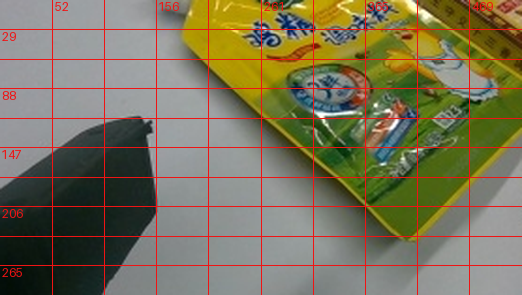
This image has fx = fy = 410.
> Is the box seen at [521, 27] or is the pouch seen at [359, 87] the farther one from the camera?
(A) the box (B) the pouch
(A) the box
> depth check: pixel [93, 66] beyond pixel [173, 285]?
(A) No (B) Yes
(B) Yes
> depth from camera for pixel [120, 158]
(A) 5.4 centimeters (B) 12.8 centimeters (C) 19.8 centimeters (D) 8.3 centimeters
(D) 8.3 centimeters
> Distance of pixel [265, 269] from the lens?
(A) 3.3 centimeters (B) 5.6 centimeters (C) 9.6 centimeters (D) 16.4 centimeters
(D) 16.4 centimeters
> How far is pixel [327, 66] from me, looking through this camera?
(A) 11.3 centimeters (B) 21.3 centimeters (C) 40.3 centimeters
(B) 21.3 centimeters
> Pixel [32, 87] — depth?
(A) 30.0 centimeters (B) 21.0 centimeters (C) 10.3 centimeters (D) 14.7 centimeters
(B) 21.0 centimeters
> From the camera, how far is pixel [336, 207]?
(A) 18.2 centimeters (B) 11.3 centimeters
(A) 18.2 centimeters
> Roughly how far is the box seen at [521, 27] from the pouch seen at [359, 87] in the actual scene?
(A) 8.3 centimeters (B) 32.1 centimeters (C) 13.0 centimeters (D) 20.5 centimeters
(C) 13.0 centimeters
